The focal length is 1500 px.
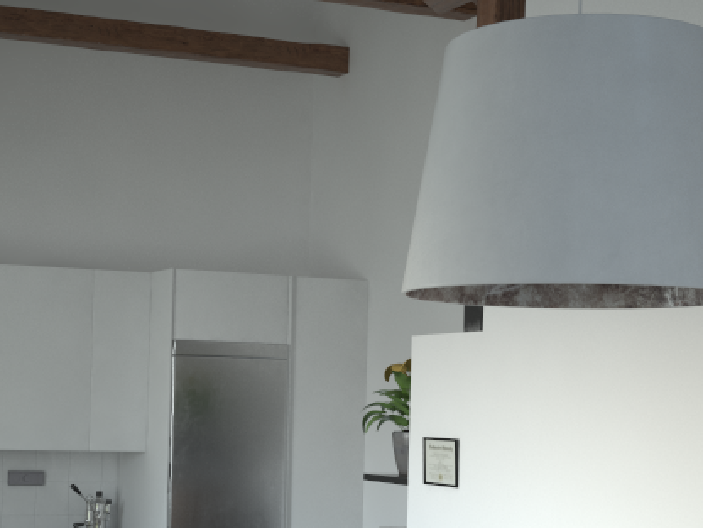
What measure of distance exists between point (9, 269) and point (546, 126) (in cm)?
483

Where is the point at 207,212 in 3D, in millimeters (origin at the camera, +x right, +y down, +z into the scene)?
(-790, -280, 8199)

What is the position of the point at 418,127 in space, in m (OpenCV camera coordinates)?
(0.32, -0.65, 7.39)

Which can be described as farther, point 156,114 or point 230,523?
point 156,114

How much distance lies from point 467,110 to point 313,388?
473 cm

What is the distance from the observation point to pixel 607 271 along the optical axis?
276 cm

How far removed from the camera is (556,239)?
9.14 feet

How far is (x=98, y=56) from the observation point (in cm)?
799

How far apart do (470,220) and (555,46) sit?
14.0 inches

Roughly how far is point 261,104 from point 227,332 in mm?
1575

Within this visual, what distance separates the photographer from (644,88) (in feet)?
9.38

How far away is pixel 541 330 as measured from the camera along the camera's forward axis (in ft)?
16.8

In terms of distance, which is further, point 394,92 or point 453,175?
point 394,92

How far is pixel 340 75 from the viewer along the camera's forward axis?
820 centimetres

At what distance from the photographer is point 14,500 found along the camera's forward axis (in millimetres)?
7602

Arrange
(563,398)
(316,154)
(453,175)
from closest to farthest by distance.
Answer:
(453,175) < (563,398) < (316,154)

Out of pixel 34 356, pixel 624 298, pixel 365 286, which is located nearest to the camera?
pixel 624 298

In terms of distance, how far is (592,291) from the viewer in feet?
11.2

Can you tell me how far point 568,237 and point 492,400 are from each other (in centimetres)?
266

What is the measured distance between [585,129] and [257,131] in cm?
564

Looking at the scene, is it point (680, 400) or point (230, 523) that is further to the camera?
point (230, 523)

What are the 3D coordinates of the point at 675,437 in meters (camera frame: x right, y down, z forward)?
(0.95, 0.51, 4.46)

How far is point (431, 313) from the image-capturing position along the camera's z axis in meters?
7.15
